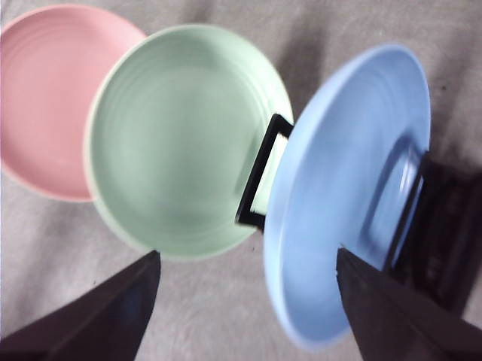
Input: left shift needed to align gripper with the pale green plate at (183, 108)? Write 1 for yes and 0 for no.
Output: 1
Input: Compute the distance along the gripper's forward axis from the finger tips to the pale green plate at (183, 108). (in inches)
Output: 7.9 inches
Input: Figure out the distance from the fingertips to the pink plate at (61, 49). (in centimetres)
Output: 34.1 centimetres
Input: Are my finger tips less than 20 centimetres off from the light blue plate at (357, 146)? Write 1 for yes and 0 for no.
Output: 1
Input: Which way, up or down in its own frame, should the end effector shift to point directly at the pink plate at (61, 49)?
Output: up
